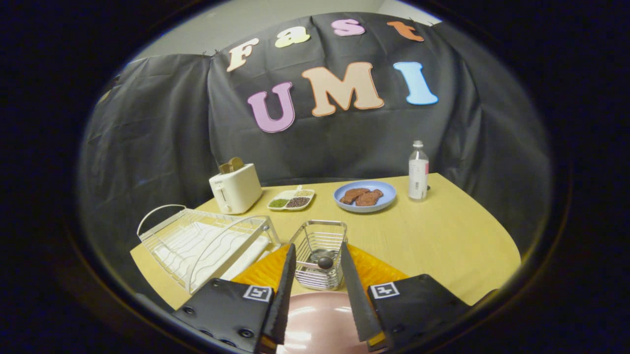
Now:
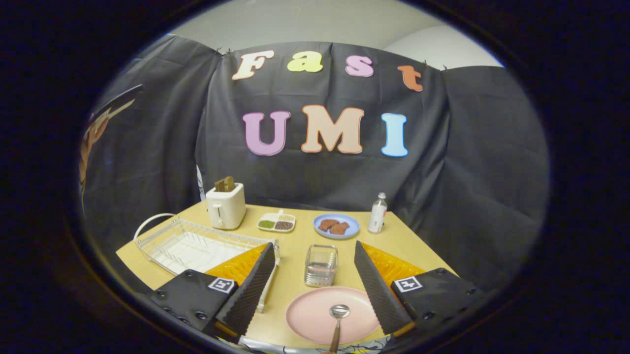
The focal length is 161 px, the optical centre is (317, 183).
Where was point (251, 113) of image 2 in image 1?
[254, 95]
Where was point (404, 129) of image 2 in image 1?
[423, 75]
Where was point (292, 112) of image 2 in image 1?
[293, 81]
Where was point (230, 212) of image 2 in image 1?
[234, 193]
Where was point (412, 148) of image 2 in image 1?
[441, 95]
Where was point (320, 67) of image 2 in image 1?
[307, 36]
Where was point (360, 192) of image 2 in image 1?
[394, 153]
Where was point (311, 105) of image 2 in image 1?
[310, 69]
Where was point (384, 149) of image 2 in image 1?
[409, 98]
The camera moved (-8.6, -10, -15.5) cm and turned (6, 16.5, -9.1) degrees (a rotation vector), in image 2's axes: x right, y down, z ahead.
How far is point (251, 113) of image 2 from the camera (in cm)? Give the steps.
Same point in image 1: (254, 95)
Lens distortion: too large to triangulate
Depth ≈ 86.9 cm
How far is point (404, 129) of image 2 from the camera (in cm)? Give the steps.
Same point in image 1: (423, 75)
Lens distortion: too large to triangulate
Depth ≈ 86.5 cm
